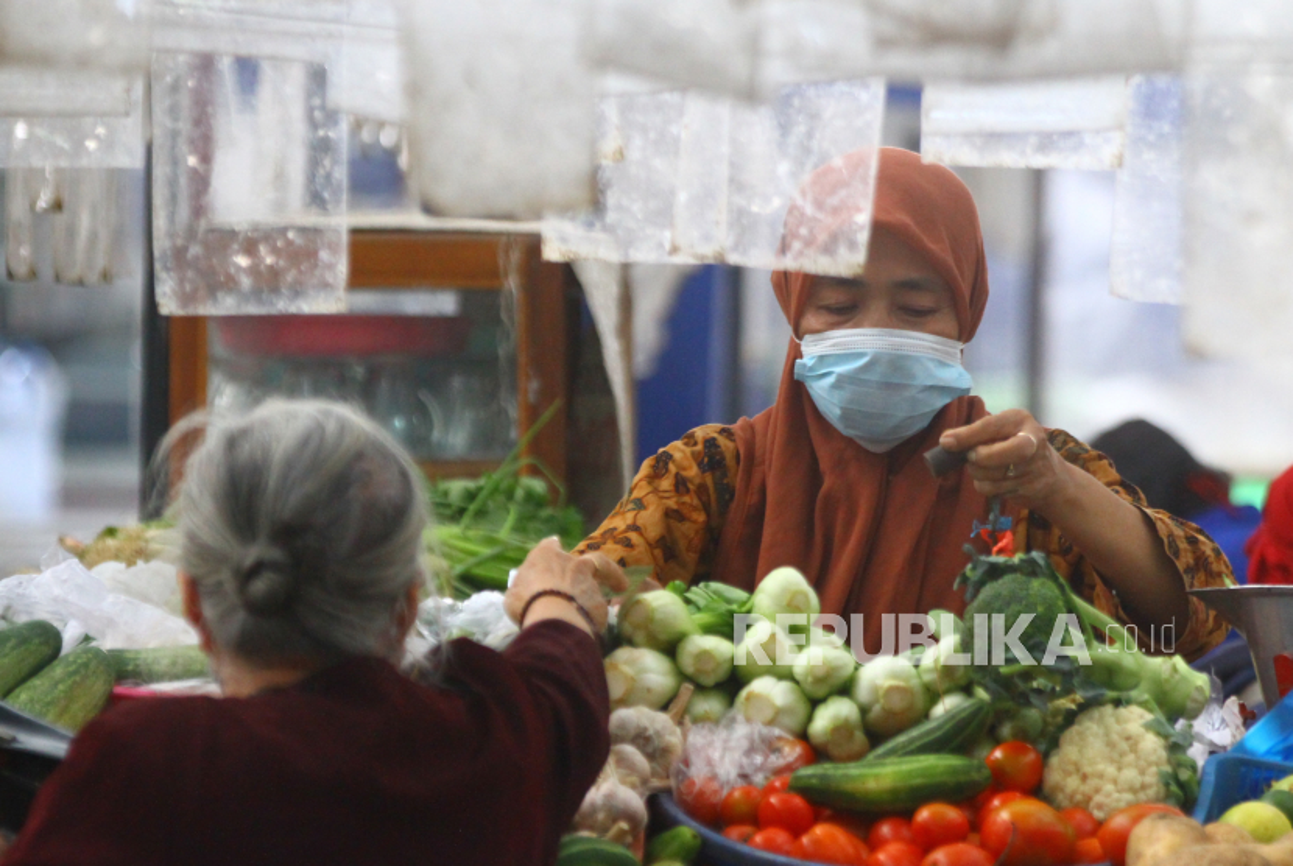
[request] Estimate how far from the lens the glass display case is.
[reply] 3.41 metres
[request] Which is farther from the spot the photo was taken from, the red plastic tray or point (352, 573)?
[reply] the red plastic tray
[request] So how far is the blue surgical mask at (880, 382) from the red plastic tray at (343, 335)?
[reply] 1.83 metres
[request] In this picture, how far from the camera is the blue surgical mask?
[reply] 1.72 metres
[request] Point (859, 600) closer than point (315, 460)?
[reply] no
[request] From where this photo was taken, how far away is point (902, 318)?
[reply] 1.76 metres
